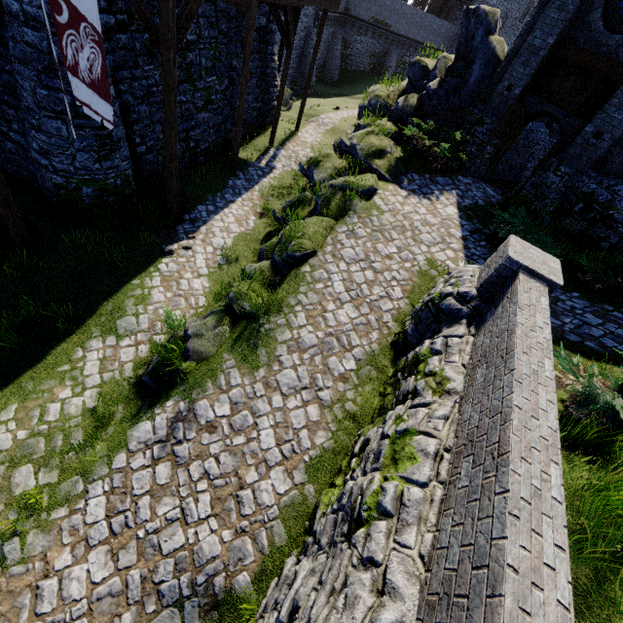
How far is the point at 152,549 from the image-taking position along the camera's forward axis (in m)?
4.80

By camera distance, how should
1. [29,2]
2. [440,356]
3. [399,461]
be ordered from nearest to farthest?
1. [399,461]
2. [440,356]
3. [29,2]

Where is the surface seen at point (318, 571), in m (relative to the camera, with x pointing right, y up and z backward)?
(0.09, -3.15, -3.77)

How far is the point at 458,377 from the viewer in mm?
4750

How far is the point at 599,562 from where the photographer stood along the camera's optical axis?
2.95 m

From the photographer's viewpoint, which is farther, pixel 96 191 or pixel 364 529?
pixel 96 191

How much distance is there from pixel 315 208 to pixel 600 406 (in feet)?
28.0

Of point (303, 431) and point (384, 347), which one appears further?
point (384, 347)

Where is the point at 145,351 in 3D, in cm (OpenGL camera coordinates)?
(-337, -82, -633)

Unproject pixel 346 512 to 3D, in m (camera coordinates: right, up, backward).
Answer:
(0.45, -2.63, -4.07)

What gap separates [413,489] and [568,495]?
155cm

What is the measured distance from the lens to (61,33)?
207 inches

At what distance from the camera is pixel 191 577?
4.70 metres

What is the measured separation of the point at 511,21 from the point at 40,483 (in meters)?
58.6

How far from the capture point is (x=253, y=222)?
1128cm

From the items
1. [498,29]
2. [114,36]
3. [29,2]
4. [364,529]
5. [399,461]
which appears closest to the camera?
[364,529]

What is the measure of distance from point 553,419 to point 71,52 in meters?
9.18

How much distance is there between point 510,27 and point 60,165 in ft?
178

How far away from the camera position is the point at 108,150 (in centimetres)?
861

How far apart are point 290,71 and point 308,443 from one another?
33.8 meters

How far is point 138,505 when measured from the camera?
503 cm

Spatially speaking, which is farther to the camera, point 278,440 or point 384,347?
point 384,347

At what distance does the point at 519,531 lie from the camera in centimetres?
238
